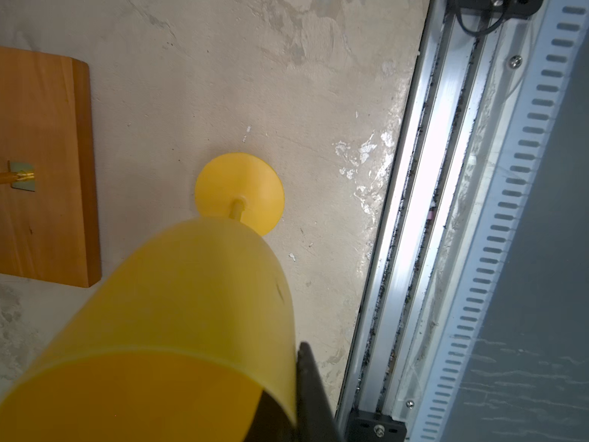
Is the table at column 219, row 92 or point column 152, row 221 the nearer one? the table at column 219, row 92
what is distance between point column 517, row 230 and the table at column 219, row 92 31.8 cm
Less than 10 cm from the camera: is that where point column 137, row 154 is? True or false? false
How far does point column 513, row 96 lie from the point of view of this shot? 22.4 cm
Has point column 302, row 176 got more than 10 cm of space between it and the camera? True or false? true
